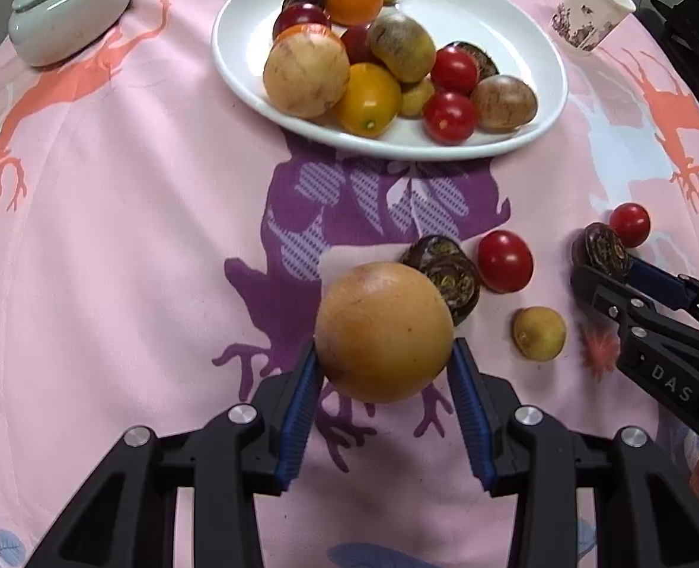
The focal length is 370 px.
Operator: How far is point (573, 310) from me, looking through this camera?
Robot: Point (573, 310) sits about 18.2 cm away.
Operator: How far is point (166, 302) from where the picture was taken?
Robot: About 16.6 cm.
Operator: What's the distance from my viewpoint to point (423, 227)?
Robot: It's 18.8 cm away.
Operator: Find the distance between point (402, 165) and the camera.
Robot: Point (402, 165) sits about 19.9 cm away.
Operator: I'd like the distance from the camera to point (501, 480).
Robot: It's about 6.1 cm away.
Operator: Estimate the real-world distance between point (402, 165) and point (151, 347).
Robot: The distance is about 16.7 cm.
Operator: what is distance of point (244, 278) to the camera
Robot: Approximately 17.3 cm.
